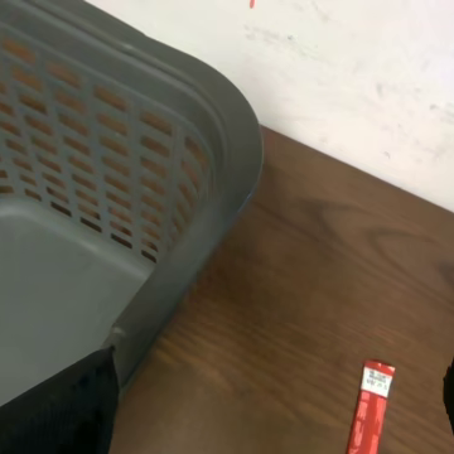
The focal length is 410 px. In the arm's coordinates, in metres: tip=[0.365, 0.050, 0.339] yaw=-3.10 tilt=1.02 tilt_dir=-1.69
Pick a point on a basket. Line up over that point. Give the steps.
Basket: pixel (68, 151)
Where the gripper would land: (188, 447)
Offset right in the image ≈ -0.131 m
Offset up in the image ≈ 0.208 m
Image right, in the arm's axes = (cos(yaw), sin(yaw)) = (cos(-3.10), sin(-3.10)) = (-0.999, -0.042)
Image up, in the arm's axes = (-sin(yaw), cos(yaw)) = (0.042, -0.999)
Move = offset right * image right + offset up * image up = -0.131 * (-0.999, -0.042) + 0.208 * (0.042, -0.999) = (0.140, -0.202) m
Target = tip + move = (0.365, 0.050) + (0.140, -0.202) = (0.505, -0.152) m
Length of the move = sqrt(0.140^2 + (-0.202)^2) = 0.246 m
Lined up before moving (within 0.02 m)? 0.246 >= 0.02, so no
